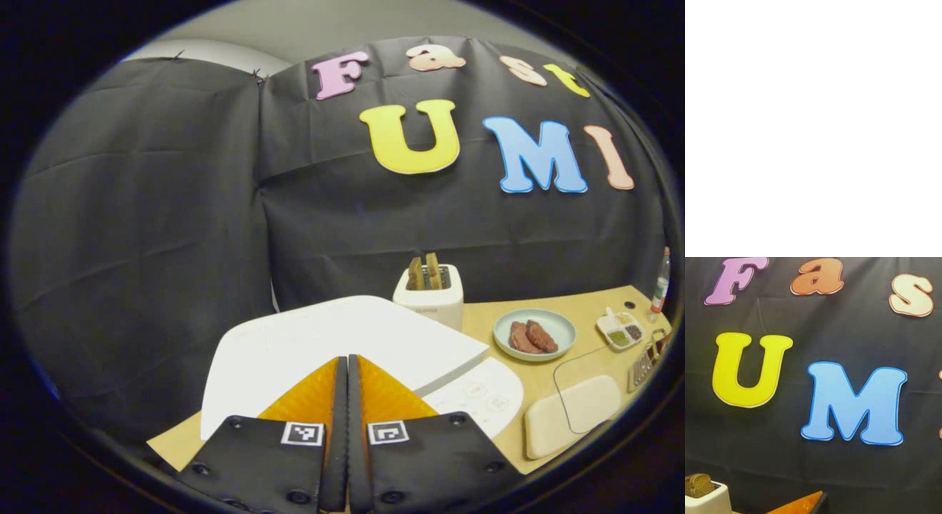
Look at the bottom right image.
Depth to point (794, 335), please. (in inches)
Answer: Around 36.4in.
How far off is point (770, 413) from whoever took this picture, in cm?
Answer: Estimated at 87.2cm.
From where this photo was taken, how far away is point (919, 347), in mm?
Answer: About 833mm from the camera.
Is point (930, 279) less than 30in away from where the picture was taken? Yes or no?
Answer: no
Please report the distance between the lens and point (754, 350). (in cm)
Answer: 93.4cm or so.
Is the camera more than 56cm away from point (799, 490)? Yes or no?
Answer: yes
